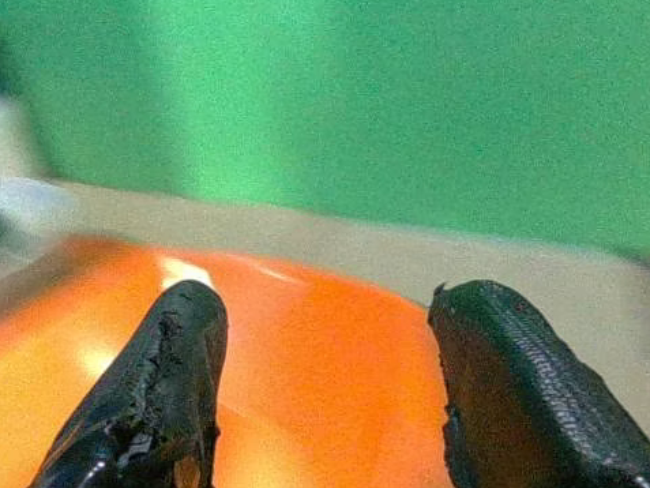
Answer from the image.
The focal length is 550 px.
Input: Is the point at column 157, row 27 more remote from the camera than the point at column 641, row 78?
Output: Yes
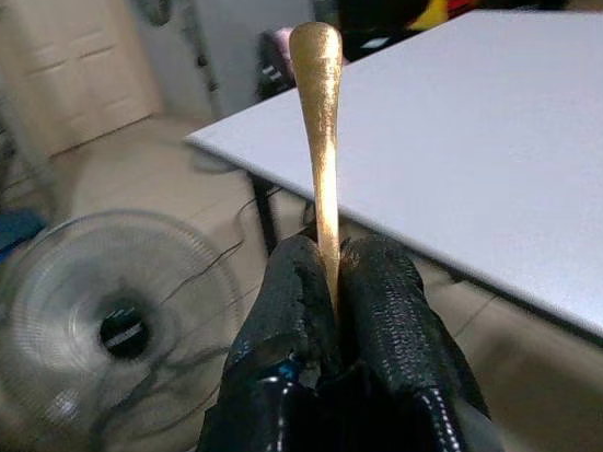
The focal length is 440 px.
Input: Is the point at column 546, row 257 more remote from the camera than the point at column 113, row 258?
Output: No
